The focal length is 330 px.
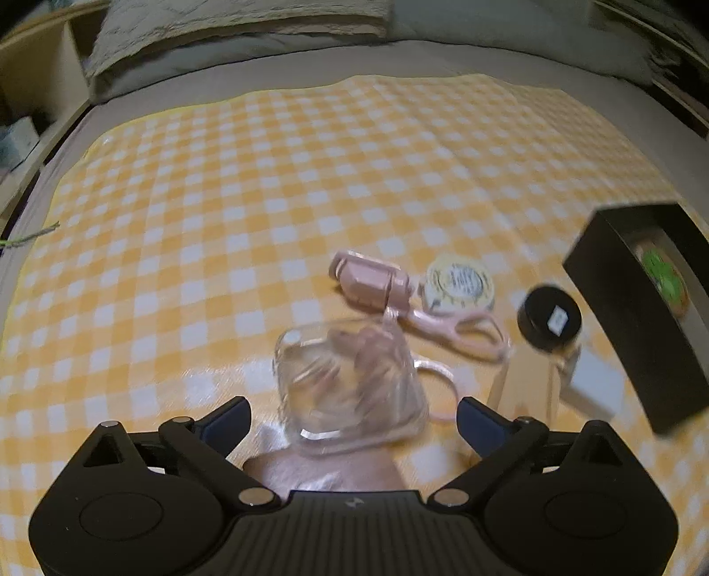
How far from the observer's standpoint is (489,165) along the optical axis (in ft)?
1.07

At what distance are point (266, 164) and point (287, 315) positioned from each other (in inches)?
7.80

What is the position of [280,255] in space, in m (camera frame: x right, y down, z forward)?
(-0.057, -0.051, 0.248)

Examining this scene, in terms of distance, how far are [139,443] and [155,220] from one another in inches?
10.19

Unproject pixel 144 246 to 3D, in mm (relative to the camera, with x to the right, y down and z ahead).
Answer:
(-186, -67, 246)

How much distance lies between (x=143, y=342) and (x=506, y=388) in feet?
0.78

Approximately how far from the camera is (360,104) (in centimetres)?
39.9

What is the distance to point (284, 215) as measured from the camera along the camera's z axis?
0.28m

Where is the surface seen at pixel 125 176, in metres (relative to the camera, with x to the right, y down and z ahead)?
(-0.278, -0.177, 0.303)

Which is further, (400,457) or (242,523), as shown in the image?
(400,457)

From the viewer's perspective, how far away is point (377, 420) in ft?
0.56

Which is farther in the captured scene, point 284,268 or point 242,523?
point 284,268

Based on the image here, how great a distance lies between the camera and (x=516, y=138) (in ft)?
1.19

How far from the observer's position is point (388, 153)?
0.33m

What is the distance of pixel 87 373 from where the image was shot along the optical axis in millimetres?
178

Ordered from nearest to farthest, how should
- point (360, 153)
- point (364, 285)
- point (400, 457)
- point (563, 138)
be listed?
1. point (400, 457)
2. point (364, 285)
3. point (360, 153)
4. point (563, 138)

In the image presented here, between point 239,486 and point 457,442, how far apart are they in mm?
147

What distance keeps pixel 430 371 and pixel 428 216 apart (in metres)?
0.15

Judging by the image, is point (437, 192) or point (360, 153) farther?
point (360, 153)

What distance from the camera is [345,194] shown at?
0.29 metres

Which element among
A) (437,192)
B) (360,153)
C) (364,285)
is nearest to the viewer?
(364,285)

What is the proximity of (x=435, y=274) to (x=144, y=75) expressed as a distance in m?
0.78

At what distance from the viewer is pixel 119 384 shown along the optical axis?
17.9cm
